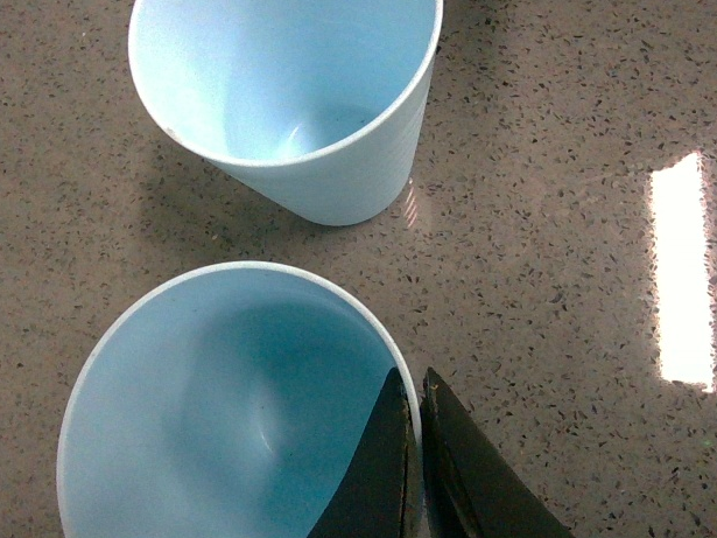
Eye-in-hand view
Camera-to-pixel (244, 531) range in m? Answer in JSON. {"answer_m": 0.125}
Checking: how far is pixel (367, 79) from my camera right now in m? Answer in JSON. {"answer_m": 0.173}
So how far away from us is pixel (155, 421) in this picture in m? Answer in JSON. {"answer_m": 0.118}
What depth would a depth sensor at the camera report for pixel (44, 254) in m? Answer in JSON. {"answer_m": 0.204}
Report the depth value at pixel (693, 205). Report lengths in m. Answer in JSON. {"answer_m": 0.169}
Next, the distance between pixel (155, 421) and pixel (415, 452). Report lengths in m. Answer in JSON. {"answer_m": 0.072}
Please report the distance between the lens and pixel (469, 491). Report lengths in m. Answer in JSON. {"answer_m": 0.064}
